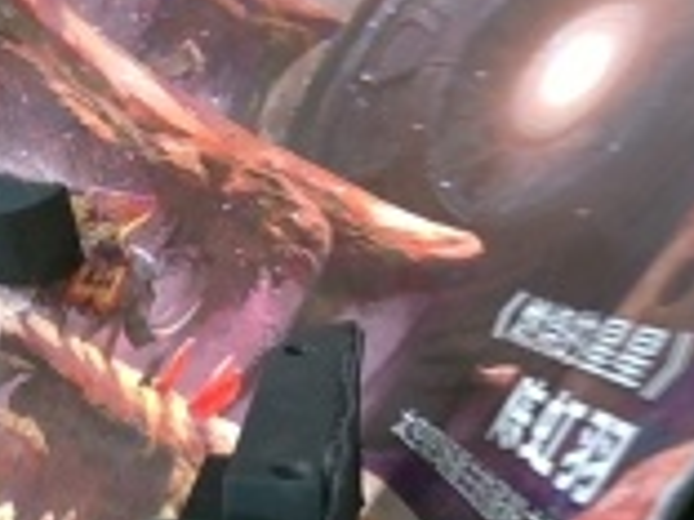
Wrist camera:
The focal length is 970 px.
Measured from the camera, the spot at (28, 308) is 0.182 m away.
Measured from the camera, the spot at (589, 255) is 0.095 m away.
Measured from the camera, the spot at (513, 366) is 0.095 m away.
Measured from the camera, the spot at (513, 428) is 0.091 m away.
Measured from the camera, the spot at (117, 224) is 0.175 m away.
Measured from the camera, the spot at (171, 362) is 0.160 m away.
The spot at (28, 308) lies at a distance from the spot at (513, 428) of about 0.117 m.
